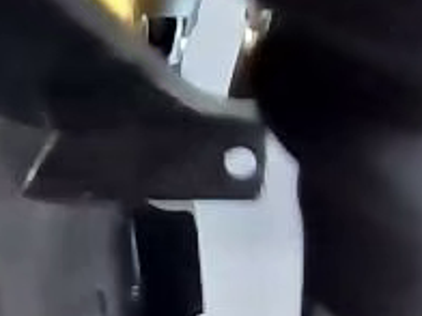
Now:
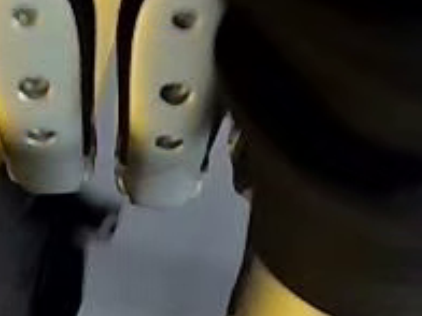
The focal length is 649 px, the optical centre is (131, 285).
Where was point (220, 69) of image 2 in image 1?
on the gripper
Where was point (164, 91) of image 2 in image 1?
moved
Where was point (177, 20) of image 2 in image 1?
moved
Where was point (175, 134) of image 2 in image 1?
moved
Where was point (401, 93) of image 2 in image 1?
on the gripper
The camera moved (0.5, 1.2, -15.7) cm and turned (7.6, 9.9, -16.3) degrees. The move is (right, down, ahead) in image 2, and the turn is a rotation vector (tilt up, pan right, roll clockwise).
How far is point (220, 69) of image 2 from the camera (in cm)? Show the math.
Same point in image 1: it moves with the camera, so can't triangulate
Depth by eye ≈ 8.1 cm
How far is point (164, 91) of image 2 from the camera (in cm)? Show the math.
Same point in image 1: it moved, so can't triangulate
Depth by eye ≈ 9.6 cm
